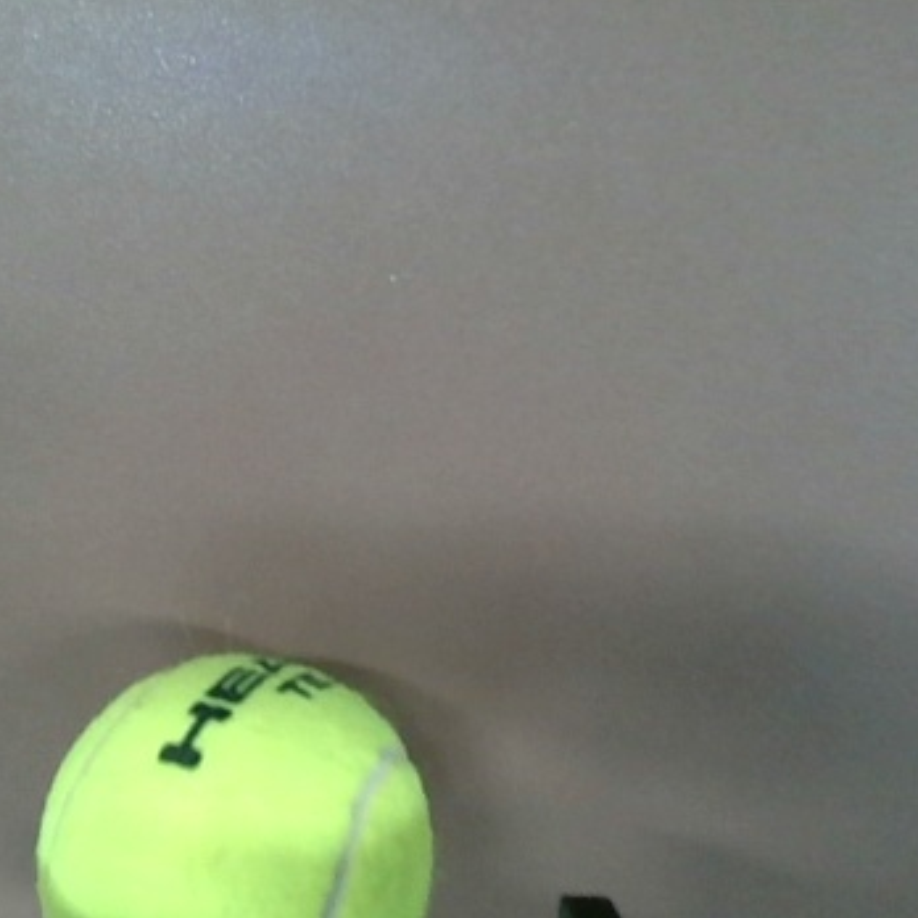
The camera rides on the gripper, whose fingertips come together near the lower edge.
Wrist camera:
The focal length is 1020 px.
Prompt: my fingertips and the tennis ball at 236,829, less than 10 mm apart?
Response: No.

